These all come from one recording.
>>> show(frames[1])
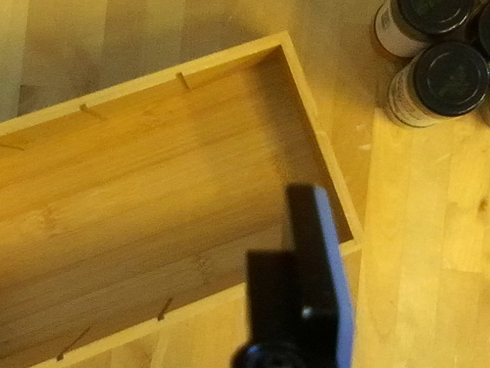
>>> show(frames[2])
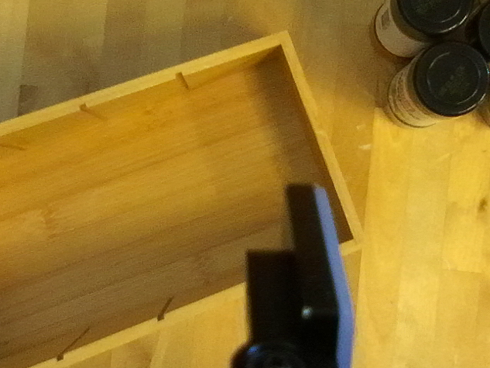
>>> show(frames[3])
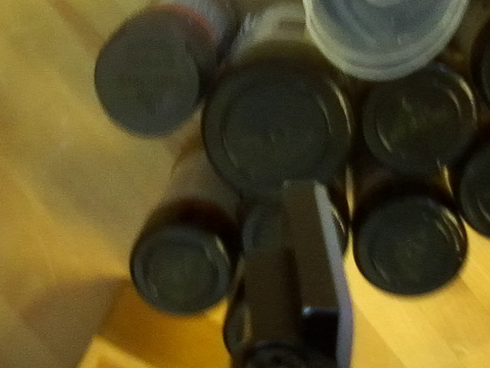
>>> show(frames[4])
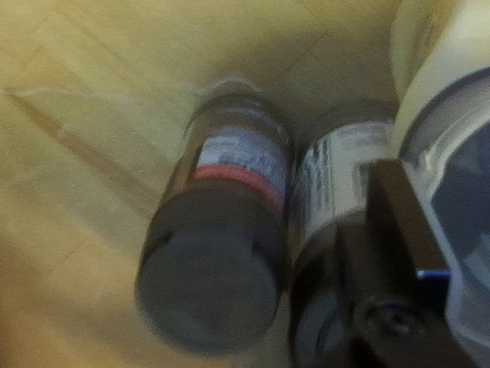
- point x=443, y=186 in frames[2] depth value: 579mm
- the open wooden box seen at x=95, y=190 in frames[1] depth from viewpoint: 569mm
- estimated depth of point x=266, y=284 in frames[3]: 130mm
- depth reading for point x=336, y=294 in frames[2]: 115mm
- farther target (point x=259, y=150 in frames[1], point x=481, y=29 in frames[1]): point x=259, y=150 in frames[1]
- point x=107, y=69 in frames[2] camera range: 579mm
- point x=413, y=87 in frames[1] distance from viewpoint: 466mm
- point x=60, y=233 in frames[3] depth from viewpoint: 459mm
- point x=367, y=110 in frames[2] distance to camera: 579mm
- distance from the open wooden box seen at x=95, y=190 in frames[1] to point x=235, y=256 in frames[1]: 109mm
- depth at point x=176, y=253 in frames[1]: 570mm
